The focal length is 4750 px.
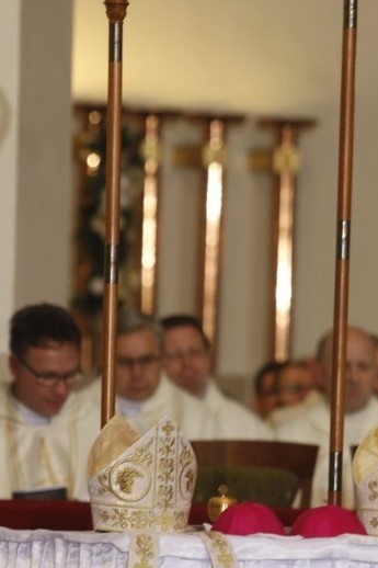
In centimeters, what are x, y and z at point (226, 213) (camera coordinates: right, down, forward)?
(24, -45, 3037)

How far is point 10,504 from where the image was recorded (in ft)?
46.8

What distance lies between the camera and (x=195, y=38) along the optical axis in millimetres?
30547

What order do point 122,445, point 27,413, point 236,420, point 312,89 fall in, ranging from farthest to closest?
point 312,89, point 236,420, point 27,413, point 122,445

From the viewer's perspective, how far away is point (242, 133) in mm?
30417

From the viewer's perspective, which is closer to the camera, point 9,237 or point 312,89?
point 9,237

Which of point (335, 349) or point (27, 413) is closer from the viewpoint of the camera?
point (335, 349)

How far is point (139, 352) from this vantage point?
67.0ft

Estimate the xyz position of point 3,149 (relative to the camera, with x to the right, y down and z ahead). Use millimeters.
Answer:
(-774, -561, 19881)

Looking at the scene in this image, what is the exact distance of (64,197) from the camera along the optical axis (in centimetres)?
2116

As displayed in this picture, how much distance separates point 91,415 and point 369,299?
454 inches

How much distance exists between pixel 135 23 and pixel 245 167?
1184 millimetres

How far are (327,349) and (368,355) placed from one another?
1.10 meters

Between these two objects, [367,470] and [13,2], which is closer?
[367,470]

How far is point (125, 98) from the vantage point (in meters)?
29.6

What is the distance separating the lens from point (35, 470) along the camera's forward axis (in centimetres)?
1859

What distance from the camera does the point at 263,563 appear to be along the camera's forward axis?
11.8 meters

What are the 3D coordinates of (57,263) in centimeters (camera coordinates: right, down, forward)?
(-59, -9, 2127)

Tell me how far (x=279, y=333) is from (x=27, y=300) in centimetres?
958

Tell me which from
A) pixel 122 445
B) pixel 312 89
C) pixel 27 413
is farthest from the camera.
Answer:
pixel 312 89

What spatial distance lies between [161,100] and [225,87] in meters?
0.47

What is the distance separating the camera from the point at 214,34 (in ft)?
100

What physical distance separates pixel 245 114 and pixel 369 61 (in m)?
0.97
